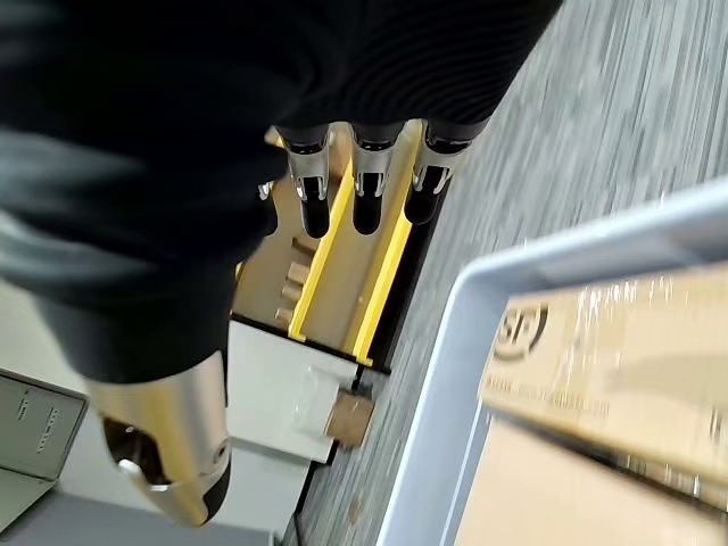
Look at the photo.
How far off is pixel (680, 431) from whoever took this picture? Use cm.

19.4

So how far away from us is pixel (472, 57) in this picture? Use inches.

2.9

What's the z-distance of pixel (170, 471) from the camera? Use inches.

3.7

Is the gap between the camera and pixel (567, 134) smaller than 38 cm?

no

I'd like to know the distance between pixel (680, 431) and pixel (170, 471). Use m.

0.252

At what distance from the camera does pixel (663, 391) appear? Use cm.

21.0

